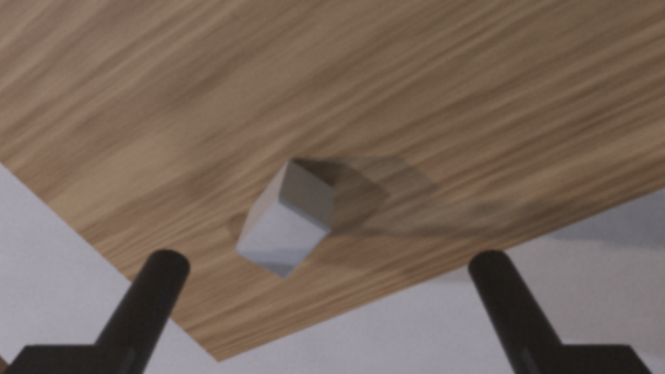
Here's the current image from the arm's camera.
**How far would I have to move to get from the block @ <287, 221> to the spot at pixel <70, 295> in a straight line?**
0.113 m.

**Guess how far the block @ <287, 221> is from the lens.**
0.107 m.

**What is the distance between the camera and the spot at pixel <172, 100>?**
0.117 m.

**Does the spot at pixel <70, 295> sit beyond the 0.3 m mark from the camera? Yes or no?**
No.

**How far is the spot at pixel <380, 345> from me, looking through this camera?**
0.169 m.

**How much distance separates the camera from the spot at pixel <412, 154>?**
0.123 m.

